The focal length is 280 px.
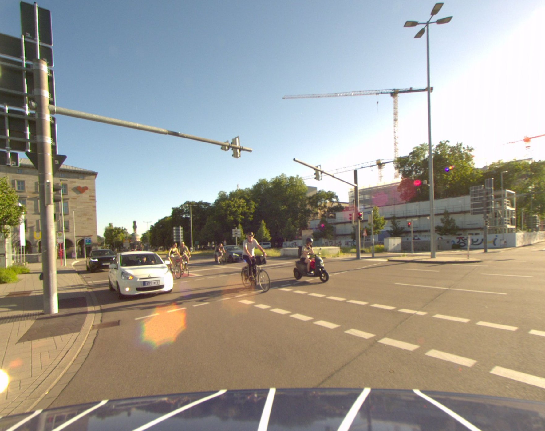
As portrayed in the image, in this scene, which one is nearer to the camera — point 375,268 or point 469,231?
point 375,268

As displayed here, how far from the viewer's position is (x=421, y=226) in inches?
2051

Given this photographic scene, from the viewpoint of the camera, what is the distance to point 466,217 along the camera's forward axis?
46409mm

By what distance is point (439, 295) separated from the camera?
7488mm

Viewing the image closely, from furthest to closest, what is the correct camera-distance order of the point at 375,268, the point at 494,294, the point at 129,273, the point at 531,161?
the point at 531,161, the point at 375,268, the point at 129,273, the point at 494,294

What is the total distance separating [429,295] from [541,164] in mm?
69263

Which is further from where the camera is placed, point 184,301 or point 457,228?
point 457,228

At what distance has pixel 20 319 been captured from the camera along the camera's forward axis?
269 inches

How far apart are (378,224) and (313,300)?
3194cm

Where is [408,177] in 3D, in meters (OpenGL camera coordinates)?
(30.11, 8.02, -63.22)

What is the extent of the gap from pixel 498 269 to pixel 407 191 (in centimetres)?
6163

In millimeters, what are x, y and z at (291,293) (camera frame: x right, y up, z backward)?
(603, -2510, -8759)

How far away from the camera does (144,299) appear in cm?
889

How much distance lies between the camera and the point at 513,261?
1471cm

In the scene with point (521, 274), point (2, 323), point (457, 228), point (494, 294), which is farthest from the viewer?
point (457, 228)

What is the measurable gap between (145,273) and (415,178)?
63922mm

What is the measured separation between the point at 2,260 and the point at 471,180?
70.7 m

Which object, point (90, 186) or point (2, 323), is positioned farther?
point (90, 186)

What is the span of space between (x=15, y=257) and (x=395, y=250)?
42.7 m

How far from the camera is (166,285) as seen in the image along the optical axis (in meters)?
8.79

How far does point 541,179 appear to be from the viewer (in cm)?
5589

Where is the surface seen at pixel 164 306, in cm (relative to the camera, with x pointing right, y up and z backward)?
(-310, -261, -775)

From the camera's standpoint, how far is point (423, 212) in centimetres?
5207
